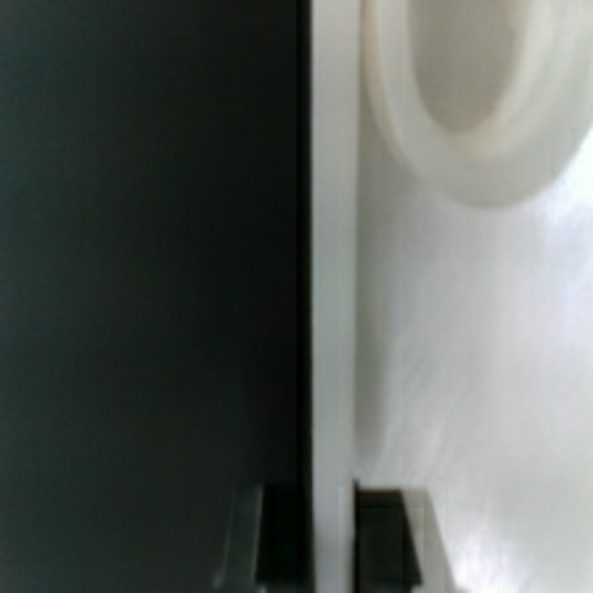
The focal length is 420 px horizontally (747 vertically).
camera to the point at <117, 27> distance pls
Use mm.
100
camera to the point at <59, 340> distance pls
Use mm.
111
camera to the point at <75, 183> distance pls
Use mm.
105
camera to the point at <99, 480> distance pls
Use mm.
116
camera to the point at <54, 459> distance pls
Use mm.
116
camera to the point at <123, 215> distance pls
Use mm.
106
